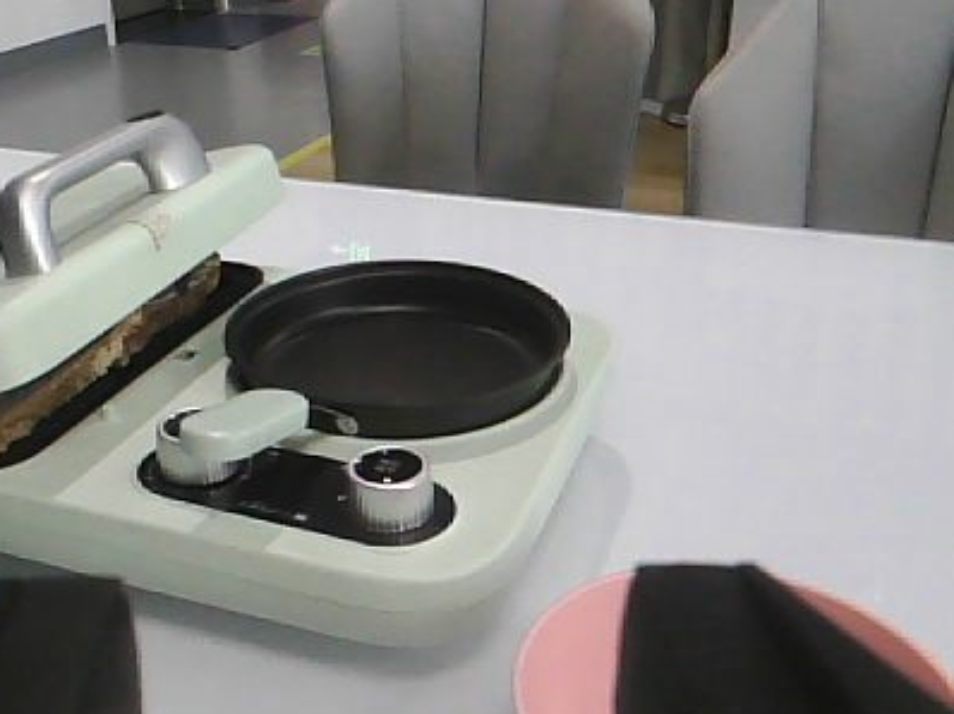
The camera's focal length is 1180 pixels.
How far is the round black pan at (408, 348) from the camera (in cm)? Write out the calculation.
Actual span ≈ 15.6 cm
Edges: (226, 349), (564, 349)
Span in pixels = 564 − 226 = 338 px
Distance from the camera = focal length × actual span ÷ span in pixels = 1180 × 15.6 ÷ 338 = 54.5 cm
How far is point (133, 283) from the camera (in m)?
0.516
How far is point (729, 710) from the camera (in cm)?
7.9
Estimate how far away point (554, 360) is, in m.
0.517
